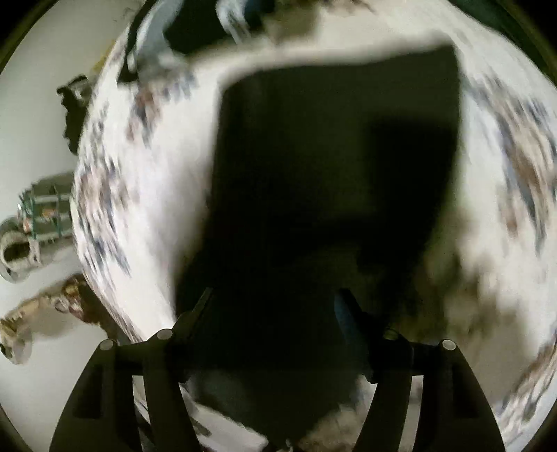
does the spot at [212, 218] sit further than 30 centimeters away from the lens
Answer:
no
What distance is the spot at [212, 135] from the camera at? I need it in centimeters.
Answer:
19.5 centimeters.
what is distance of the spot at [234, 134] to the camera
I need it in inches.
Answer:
About 7.3 inches.
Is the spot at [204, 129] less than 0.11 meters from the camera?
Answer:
no
